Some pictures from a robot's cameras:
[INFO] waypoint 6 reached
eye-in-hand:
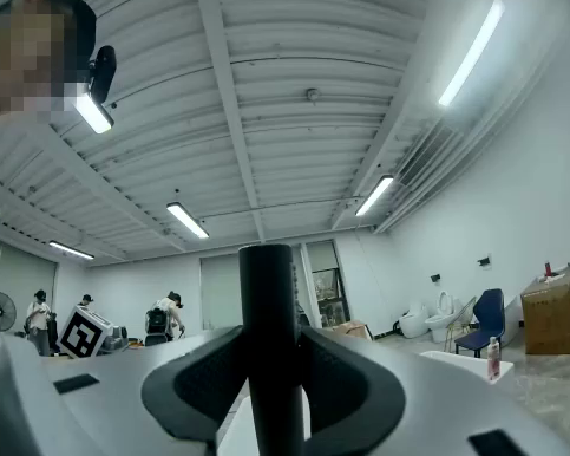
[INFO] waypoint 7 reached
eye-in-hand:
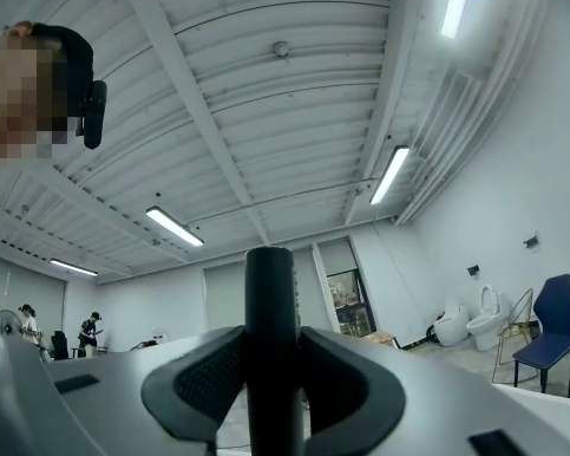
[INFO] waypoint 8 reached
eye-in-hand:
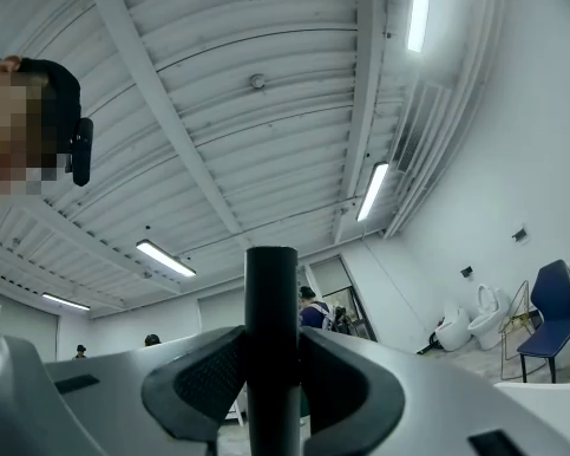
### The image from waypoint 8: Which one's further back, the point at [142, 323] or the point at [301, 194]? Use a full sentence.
Of the point at [142, 323] and the point at [301, 194], the more distant from the viewpoint is the point at [142, 323].

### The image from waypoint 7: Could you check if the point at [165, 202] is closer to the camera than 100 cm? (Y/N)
N

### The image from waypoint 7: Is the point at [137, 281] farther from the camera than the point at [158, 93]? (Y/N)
Y

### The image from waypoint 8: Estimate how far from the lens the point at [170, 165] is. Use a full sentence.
Seen from the camera, the point at [170, 165] lies at a depth of 149 cm.

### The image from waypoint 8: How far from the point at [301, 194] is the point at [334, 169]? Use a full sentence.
The Euclidean distance from the point at [334, 169] to the point at [301, 194] measures 55 cm.

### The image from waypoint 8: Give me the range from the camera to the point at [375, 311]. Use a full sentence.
Measured from the camera, the point at [375, 311] is 303 cm away.

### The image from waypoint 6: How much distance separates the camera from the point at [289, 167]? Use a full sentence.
The depth of the point at [289, 167] is 236 cm.

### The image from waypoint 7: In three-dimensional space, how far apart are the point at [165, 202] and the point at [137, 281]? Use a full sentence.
The distance of the point at [165, 202] from the point at [137, 281] is about 338 cm.

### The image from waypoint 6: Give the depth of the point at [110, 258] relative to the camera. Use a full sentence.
The point at [110, 258] appears at a camera distance of 355 cm.

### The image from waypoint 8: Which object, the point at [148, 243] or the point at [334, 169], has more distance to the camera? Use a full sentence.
Of the point at [148, 243] and the point at [334, 169], the camera is farther from the point at [334, 169].

